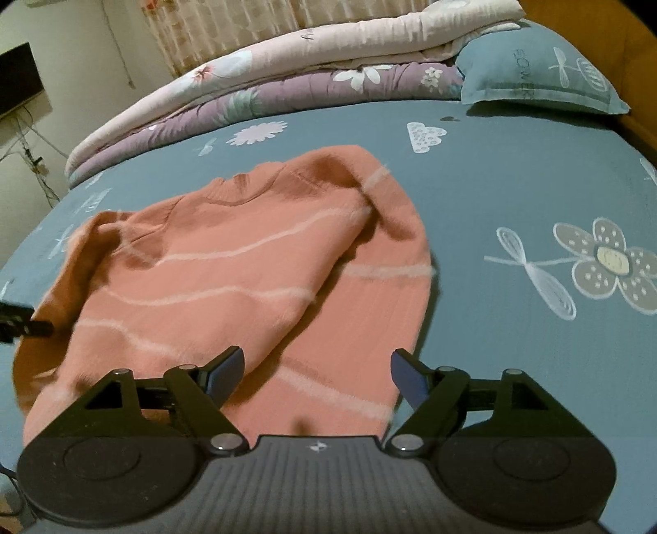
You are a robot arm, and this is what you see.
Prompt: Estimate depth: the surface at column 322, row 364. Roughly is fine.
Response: 9 in

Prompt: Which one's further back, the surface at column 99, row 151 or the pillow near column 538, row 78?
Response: the surface at column 99, row 151

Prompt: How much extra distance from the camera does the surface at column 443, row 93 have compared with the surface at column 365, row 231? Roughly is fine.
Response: 11 in

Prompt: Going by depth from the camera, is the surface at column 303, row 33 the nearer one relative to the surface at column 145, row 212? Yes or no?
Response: no

